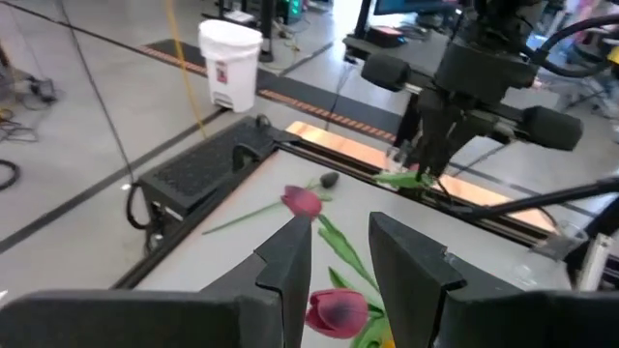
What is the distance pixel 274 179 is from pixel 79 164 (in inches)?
69.52

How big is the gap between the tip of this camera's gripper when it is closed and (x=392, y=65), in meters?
0.22

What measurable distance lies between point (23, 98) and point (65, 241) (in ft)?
5.25

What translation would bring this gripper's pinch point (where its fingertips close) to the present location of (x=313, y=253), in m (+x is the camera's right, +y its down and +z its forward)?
(-0.007, 0.127, 0.486)

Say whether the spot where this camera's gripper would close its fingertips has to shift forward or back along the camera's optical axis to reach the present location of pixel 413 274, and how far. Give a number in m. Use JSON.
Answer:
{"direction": "back", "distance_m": 0.035}

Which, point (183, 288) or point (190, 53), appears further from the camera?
point (190, 53)

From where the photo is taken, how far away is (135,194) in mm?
1533

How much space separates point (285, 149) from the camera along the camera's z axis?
0.83 metres

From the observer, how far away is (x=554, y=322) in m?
0.04

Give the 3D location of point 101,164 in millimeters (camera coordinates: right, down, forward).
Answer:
(-1308, -76, 1926)

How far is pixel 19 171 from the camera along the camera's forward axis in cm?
178.7

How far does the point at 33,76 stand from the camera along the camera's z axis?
8.007 feet

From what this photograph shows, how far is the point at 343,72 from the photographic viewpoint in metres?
3.54

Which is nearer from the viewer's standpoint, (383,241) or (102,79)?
(383,241)

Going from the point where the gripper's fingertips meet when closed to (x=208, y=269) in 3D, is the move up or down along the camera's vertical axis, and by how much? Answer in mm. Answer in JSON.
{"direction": "down", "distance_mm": 141}

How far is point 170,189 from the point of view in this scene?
1.06m

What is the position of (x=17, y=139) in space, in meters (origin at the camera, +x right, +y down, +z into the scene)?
(-1.891, -0.240, 1.994)

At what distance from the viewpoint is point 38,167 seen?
183.4cm

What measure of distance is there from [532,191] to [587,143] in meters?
1.42

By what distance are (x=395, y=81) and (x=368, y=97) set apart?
3.02m

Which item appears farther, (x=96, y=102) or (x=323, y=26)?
(x=323, y=26)

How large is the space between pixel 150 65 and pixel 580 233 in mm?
3529

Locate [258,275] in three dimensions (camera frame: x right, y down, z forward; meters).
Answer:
(-0.011, 0.020, 0.064)

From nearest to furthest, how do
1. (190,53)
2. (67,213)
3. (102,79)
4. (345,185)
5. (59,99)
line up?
(345,185) → (67,213) → (59,99) → (102,79) → (190,53)

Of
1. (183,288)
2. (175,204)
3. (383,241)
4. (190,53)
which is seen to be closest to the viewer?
(383,241)

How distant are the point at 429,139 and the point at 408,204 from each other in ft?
1.54

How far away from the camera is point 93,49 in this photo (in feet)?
10.43
